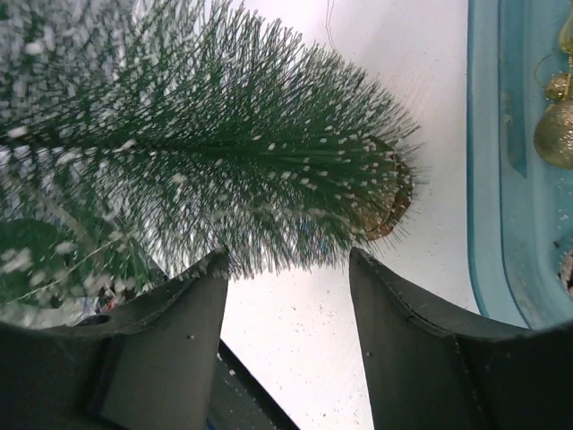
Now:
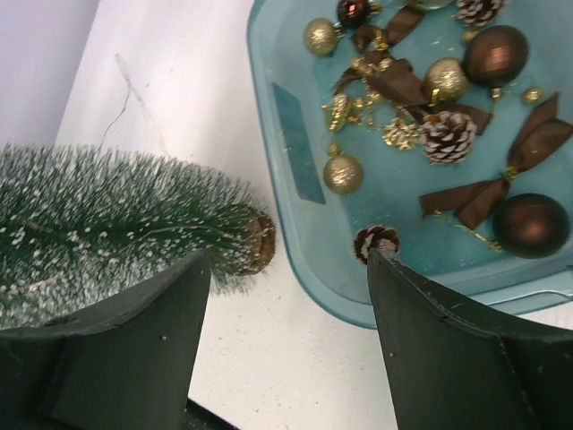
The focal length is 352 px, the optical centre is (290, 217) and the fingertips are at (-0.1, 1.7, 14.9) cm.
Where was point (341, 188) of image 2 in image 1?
[565, 158]
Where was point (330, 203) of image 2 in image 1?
[531, 178]
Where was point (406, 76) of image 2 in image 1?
out of view
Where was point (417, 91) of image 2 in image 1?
out of view
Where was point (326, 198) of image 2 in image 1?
[528, 168]
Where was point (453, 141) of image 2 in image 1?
out of view
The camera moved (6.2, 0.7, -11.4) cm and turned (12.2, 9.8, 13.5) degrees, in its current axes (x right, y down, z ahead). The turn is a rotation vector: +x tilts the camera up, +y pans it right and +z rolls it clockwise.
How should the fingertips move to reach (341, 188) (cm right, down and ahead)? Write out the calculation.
Match in image 1: (565, 158)
Lens distortion: small
Corrected for the turn = (565, 158) rotated by (-12.2, -9.8, -13.5) degrees = (464, 187)
Disparity in x = 464 - 341 = 123 px
Pixels from centre = 464 - 290 = 174 px
Depth = (focal length × move right - pixels from centre × move ahead) / disparity = (352 × 6.2 - 174 × (-11.4)) / 123 = (2182.4 - (-1983.6)) / 123 = 4166 / 123 = 33.9 cm
Right of the camera = (x - centre x) × depth / focal length = (341 - 290) × 33.9 / 352 = 4.9 cm
Down from the camera = (y - centre y) × depth / focal length = (188 - 217) × 33.9 / 352 = -2.8 cm
Offset = (right, down, depth) - fingertips = (4.9, -2.8, 33.9) - (-0.1, 1.7, 14.9) = (5.0, -4.5, 19.0) cm
Between the fingers? no
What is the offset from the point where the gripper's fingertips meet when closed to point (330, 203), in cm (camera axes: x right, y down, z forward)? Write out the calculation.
Match in image 1: (531, 178)
Lens distortion: small
Corrected for the turn = (531, 178) rotated by (-12.2, -9.8, -13.5) degrees = (443, 210)
Disparity in x = 443 - 330 = 113 px
Pixels from centre = 443 - 290 = 153 px
Depth = (focal length × move right - pixels from centre × move ahead) / disparity = (352 × 6.2 - 153 × (-11.4)) / 113 = (2182.4 - (-1744.2)) / 113 = 3926.6 / 113 = 34.7 cm
Right of the camera = (x - centre x) × depth / focal length = (330 - 290) × 34.7 / 352 = 3.9 cm
Down from the camera = (y - centre y) × depth / focal length = (203 - 217) × 34.7 / 352 = -1.4 cm
Offset = (right, down, depth) - fingertips = (3.9, -1.4, 34.7) - (-0.1, 1.7, 14.9) = (4.0, -3.1, 19.8) cm
Between the fingers? no
